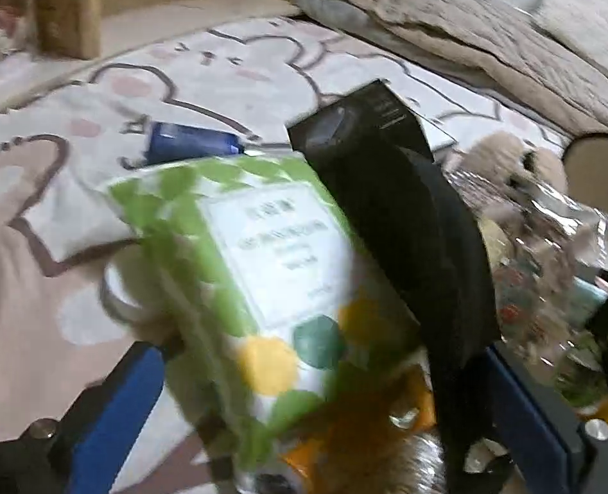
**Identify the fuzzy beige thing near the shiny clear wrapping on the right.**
It looks like a small plush toy.

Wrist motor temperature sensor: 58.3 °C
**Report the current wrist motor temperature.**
58.3 °C

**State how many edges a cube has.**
12 edges

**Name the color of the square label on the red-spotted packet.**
The label is white, but the packet's spots are green and yellow, not red.

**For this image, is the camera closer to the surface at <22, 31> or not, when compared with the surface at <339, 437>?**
No

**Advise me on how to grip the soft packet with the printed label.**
Close the jaws gently around its sides so that the soft packaging isn't crushed or torn.

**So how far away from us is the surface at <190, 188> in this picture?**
Looks like 19.6 cm.

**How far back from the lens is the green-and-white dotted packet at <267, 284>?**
The depth is 17.8 cm.

